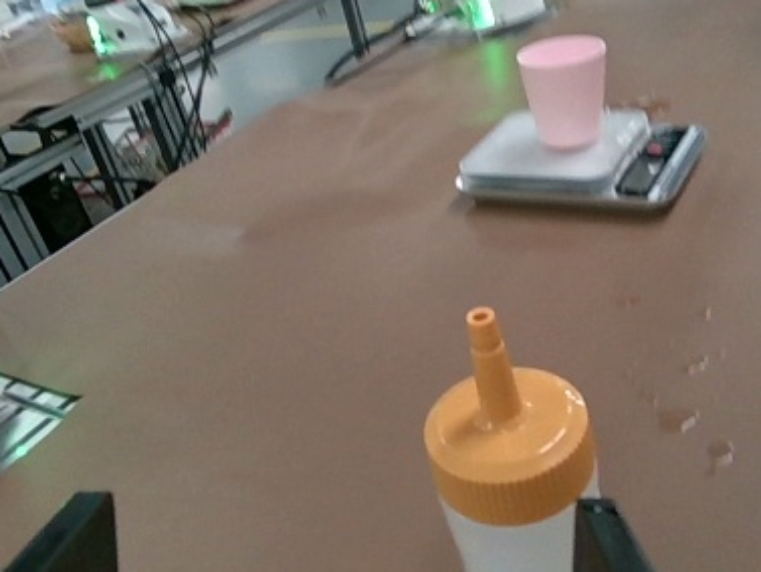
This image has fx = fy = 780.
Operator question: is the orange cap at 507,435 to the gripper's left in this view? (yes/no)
no
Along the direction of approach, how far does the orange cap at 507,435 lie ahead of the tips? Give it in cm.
7.2 centimetres
